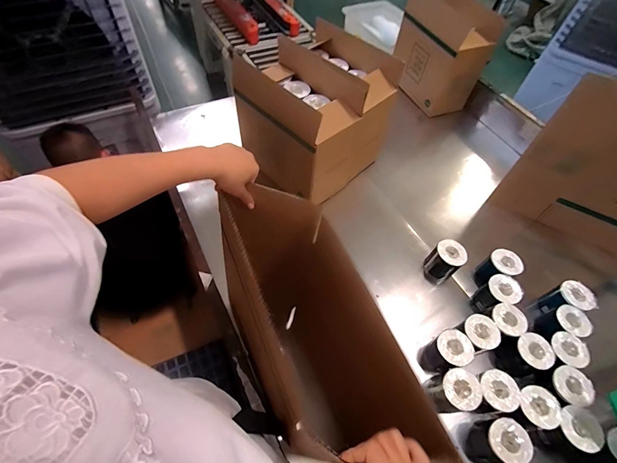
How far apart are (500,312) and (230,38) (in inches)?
89.96

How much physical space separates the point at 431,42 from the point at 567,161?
2.437ft

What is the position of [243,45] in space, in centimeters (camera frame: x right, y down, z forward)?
(-43.9, -126.7, 215.6)

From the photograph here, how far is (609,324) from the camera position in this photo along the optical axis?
4.142ft

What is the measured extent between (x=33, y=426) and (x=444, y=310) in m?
1.042

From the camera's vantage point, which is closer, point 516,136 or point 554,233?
point 554,233

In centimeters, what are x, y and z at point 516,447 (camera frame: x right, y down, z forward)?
(46.7, 48.5, 71.4)

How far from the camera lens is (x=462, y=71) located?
4.387 feet

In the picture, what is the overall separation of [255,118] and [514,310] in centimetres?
100.0

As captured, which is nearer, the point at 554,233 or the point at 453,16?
the point at 554,233

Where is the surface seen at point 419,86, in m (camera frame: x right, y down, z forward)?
(0.523, -0.682, 1.494)

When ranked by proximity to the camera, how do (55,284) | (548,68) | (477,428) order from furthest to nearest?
(548,68) → (477,428) → (55,284)

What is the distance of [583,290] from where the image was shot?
0.934m

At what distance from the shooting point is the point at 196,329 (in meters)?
1.479

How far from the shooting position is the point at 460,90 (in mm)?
1417

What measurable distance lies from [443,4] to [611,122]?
81.8 centimetres

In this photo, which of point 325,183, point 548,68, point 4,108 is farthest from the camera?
point 548,68

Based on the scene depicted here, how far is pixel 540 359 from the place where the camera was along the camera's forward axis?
2.694 ft

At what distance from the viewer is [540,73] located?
2.123 metres

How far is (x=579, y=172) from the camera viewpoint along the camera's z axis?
1024mm

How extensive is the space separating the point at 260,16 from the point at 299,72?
159.4 cm

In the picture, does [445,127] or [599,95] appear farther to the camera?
[445,127]

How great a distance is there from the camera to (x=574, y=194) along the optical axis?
1.079 metres
